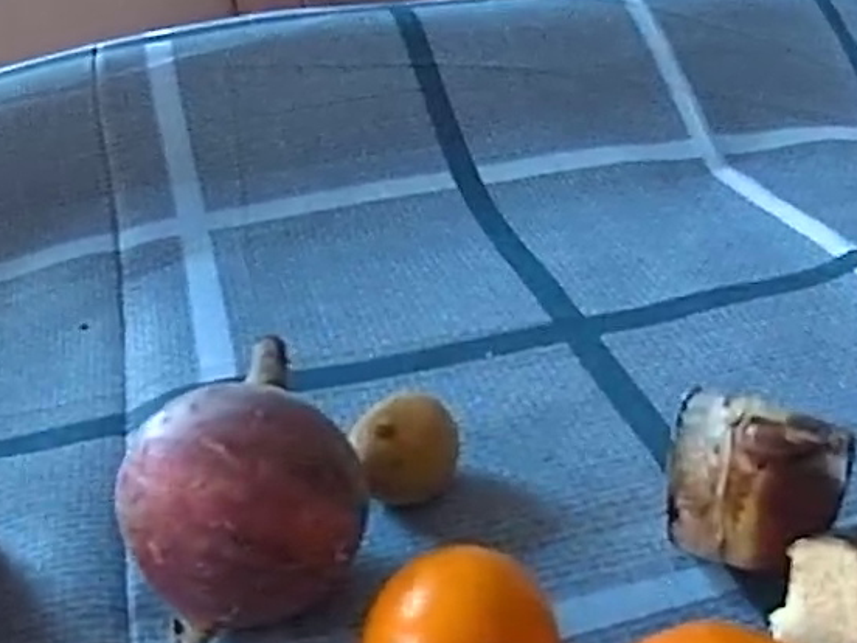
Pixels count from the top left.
Q1. As a diptych made by cutting this image in two, which panel omits the purple-red fruit at (239, 527), right or left?
A1. right

Q2. Should the camera swing left or right to bring the purple-red fruit at (239, 527) toward the centre of the view?
A2. left

